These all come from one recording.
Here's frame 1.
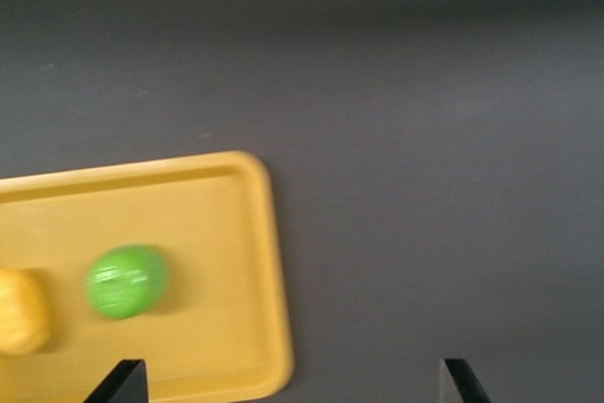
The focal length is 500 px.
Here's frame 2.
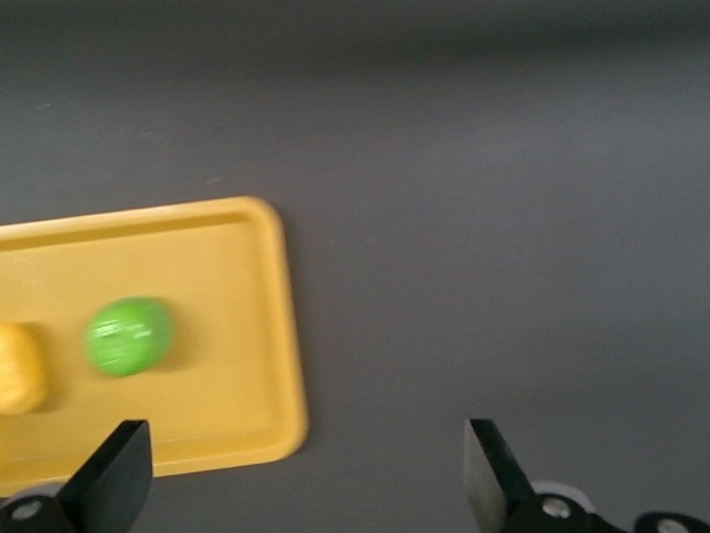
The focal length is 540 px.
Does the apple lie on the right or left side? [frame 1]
left
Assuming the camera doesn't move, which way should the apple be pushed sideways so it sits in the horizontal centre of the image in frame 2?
right
